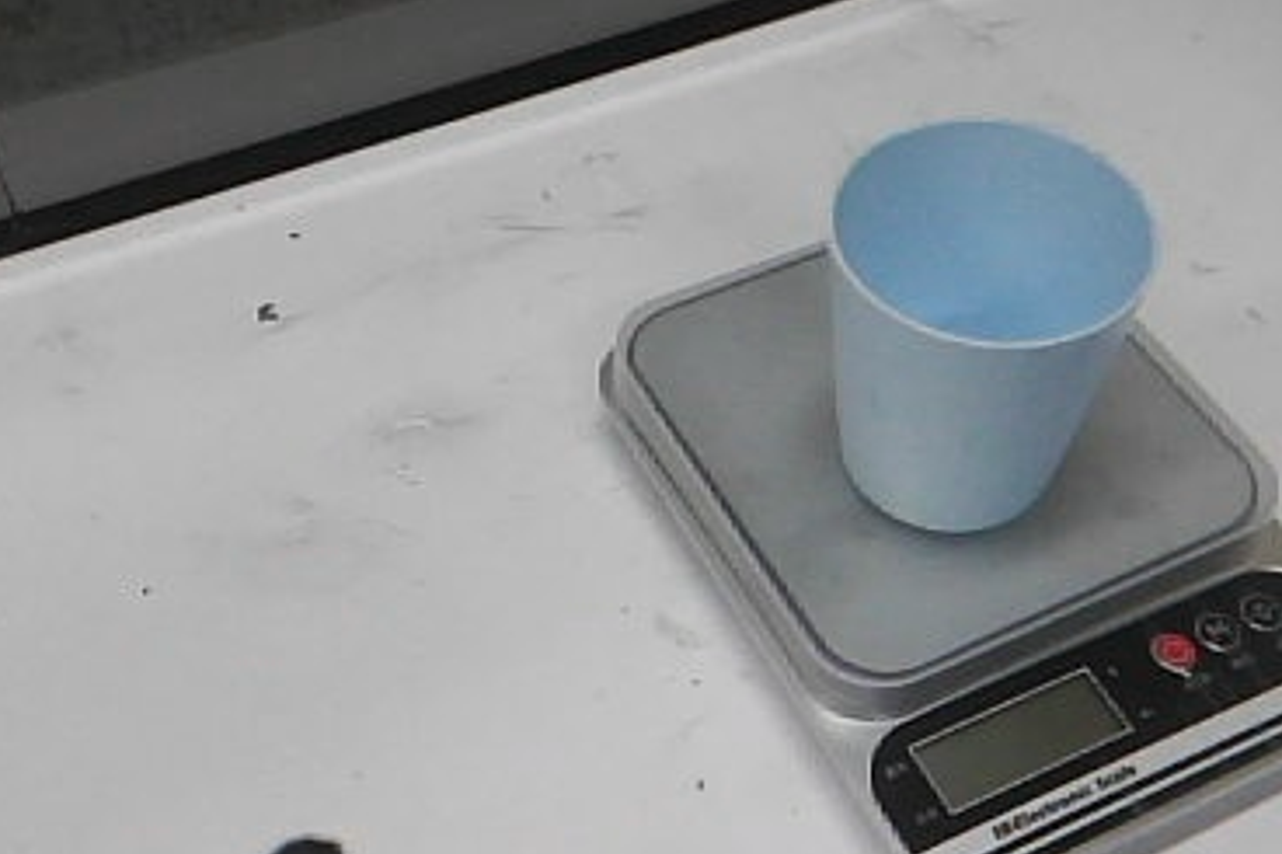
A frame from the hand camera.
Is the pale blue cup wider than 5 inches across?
nope
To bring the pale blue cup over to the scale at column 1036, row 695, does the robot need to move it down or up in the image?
down
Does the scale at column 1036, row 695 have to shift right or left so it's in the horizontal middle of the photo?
left
